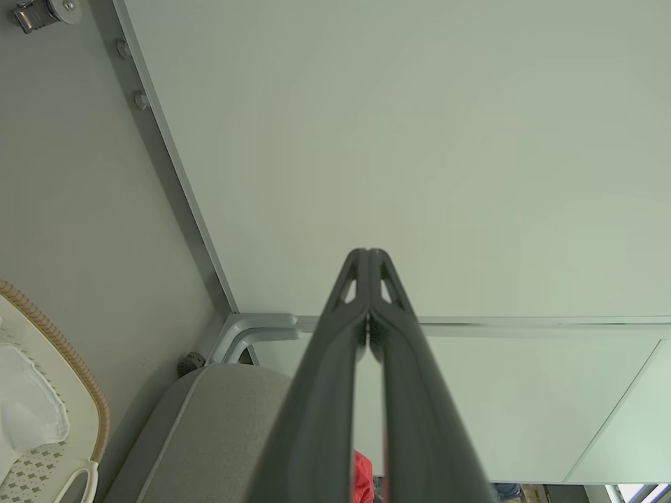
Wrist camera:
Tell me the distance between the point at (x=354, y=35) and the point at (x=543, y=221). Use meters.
Roughly 0.493 m.
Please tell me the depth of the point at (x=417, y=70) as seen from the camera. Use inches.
Roughly 20.9 in.
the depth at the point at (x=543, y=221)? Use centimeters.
Roughly 64.7 cm.
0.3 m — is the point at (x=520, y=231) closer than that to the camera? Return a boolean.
False
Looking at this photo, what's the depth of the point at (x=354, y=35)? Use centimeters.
Roughly 51.6 cm.
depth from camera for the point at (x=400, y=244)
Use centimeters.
Roughly 73.5 cm.
